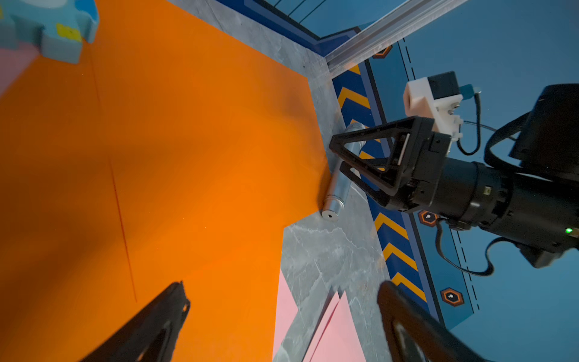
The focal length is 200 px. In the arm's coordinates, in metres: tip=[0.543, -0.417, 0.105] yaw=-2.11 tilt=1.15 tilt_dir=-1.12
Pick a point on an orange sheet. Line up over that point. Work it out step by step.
Orange sheet: at (163, 163)
Spot straight below the gripper: (194, 285)
Gap right in the picture ~ -0.037 m
Gap up in the picture ~ 0.074 m
Picture right, in the arm's axes = (cos(yaw), sin(yaw)) = (cos(-2.11), sin(-2.11)) = (-0.513, -0.858)
Picture up, in the arm's axes = (-sin(yaw), cos(yaw)) = (0.858, -0.513)
Move = gap right * picture right + gap up * picture up = -0.037 * (-0.513, -0.858) + 0.074 * (0.858, -0.513) = (0.082, -0.006) m
Target = tip + move = (0.543, -0.417) + (0.082, -0.006) = (0.625, -0.423) m
Distance to move = sqrt(0.082**2 + (-0.006)**2) = 0.082 m
Already lined up (within 0.02 m)? 0.082 >= 0.02, so no
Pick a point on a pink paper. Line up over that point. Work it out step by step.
Pink paper: at (286, 311)
Spot straight below the gripper: (194, 285)
Gap right in the picture ~ 0.104 m
Gap up in the picture ~ -0.028 m
Picture right, in the arm's axes = (cos(yaw), sin(yaw)) = (cos(-2.11), sin(-2.11)) = (-0.513, -0.858)
Picture up, in the arm's axes = (-sin(yaw), cos(yaw)) = (0.858, -0.513)
Move = gap right * picture right + gap up * picture up = 0.104 * (-0.513, -0.858) + (-0.028) * (0.858, -0.513) = (-0.077, -0.075) m
Target = tip + move = (0.543, -0.417) + (-0.077, -0.075) = (0.466, -0.492) m
Distance to move = sqrt((-0.077)**2 + (-0.075)**2) = 0.107 m
Already lined up (within 0.02 m)? 0.107 >= 0.02, so no
